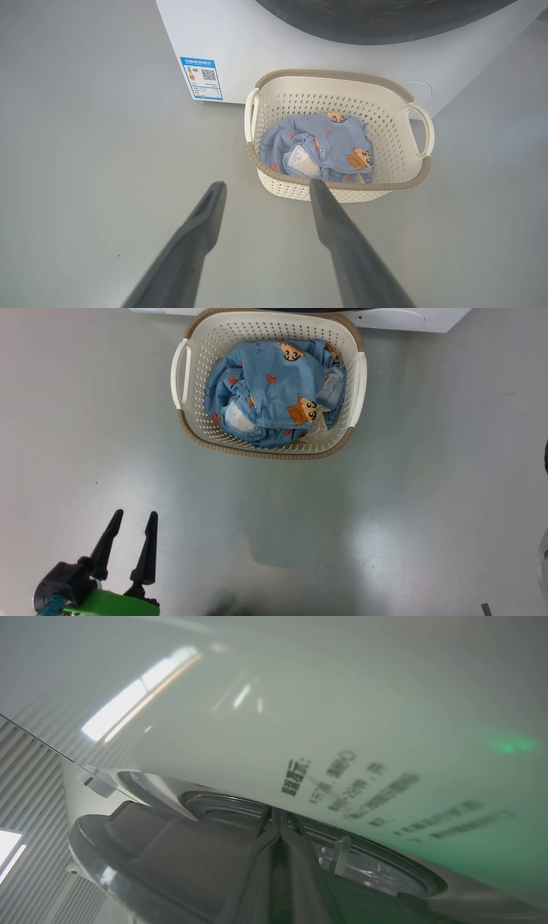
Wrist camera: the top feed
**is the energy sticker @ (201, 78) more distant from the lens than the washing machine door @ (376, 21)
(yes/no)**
yes

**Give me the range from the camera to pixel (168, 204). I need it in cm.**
40.2 centimetres

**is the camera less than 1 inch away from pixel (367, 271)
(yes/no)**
no

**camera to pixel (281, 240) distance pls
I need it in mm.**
378 millimetres

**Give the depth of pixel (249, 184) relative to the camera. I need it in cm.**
42.5 centimetres

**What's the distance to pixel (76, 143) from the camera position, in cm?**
45.0 centimetres

